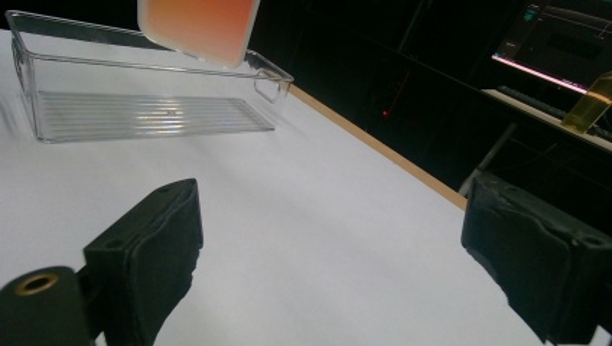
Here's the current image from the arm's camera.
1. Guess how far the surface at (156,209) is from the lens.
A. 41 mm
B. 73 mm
B. 73 mm
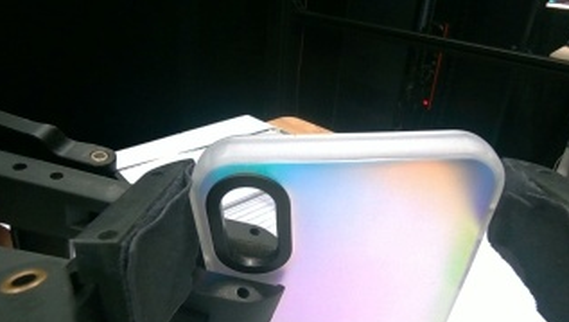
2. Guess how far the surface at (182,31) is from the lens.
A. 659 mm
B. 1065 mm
B. 1065 mm
